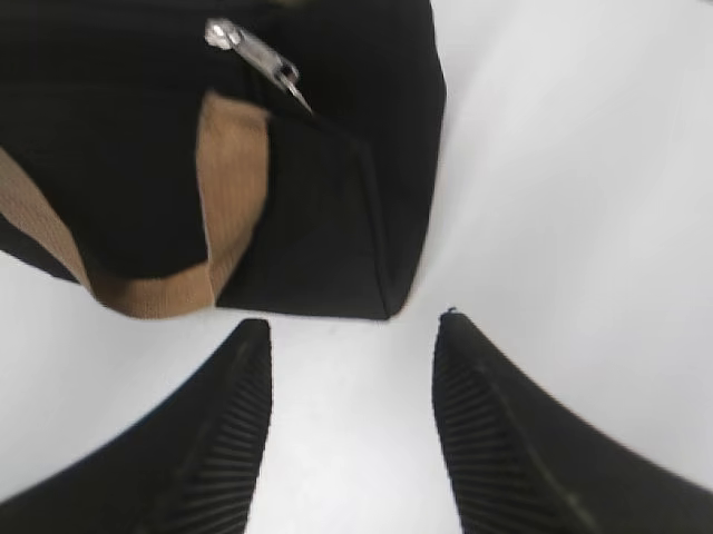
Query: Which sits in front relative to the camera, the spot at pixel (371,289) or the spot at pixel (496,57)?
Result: The spot at pixel (371,289)
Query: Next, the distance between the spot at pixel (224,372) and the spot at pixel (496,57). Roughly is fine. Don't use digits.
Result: Thirteen inches
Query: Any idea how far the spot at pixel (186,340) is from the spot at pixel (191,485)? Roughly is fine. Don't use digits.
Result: Twelve inches
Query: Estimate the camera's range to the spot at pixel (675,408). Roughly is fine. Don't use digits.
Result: Twelve inches
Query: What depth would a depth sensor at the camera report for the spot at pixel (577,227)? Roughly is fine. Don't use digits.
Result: Thirteen inches
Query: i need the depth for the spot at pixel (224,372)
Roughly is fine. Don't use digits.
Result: Four inches
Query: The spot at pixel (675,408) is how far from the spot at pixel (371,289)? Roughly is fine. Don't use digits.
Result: Seven inches
